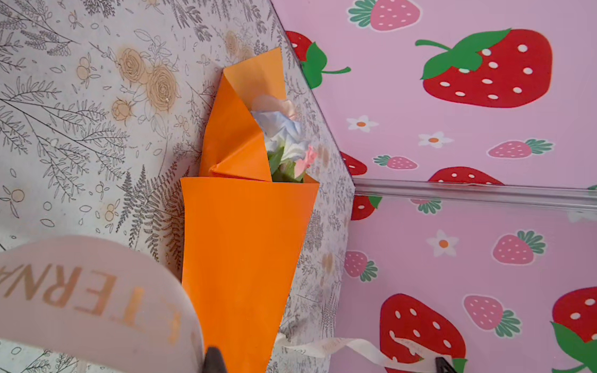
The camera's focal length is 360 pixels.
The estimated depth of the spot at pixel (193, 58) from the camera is 36 cm.
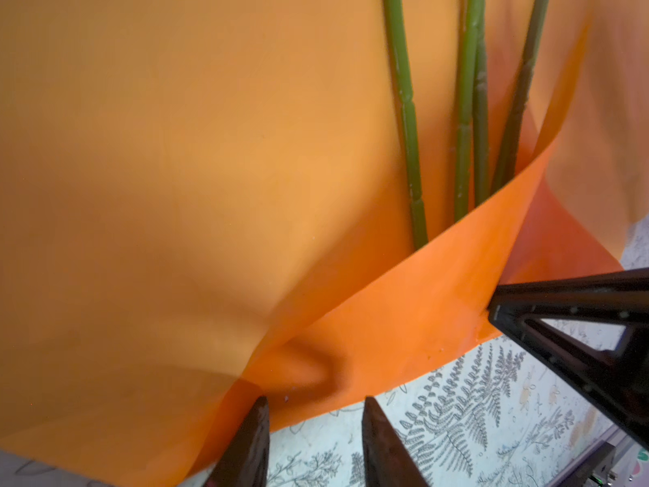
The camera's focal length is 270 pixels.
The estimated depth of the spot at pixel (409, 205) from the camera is 12 cm.
